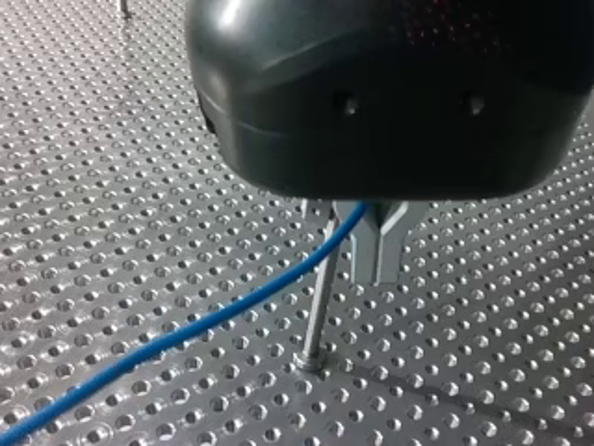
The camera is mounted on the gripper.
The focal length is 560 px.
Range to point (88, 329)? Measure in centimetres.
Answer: 31 centimetres.
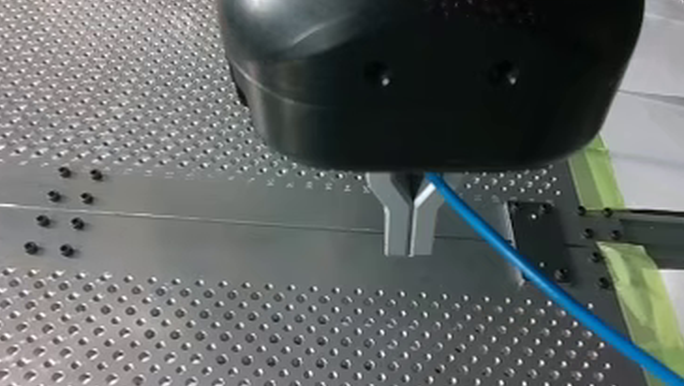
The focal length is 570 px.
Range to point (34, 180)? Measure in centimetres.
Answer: 56 centimetres.
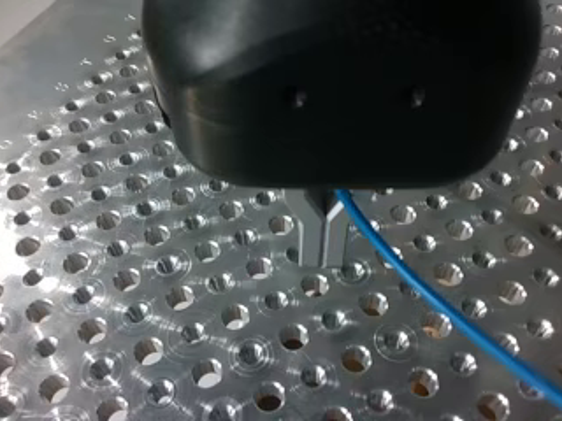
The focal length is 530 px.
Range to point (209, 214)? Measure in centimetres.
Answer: 20 centimetres.
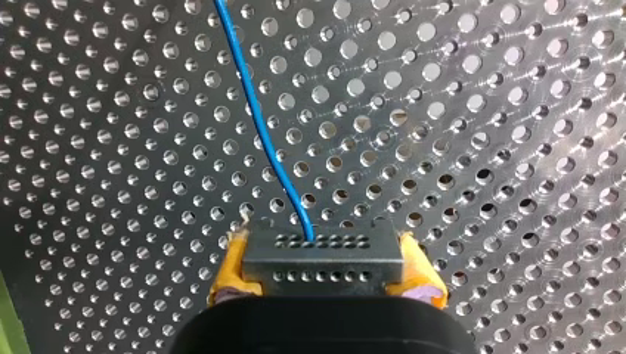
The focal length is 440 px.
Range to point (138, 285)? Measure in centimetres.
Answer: 31 centimetres.
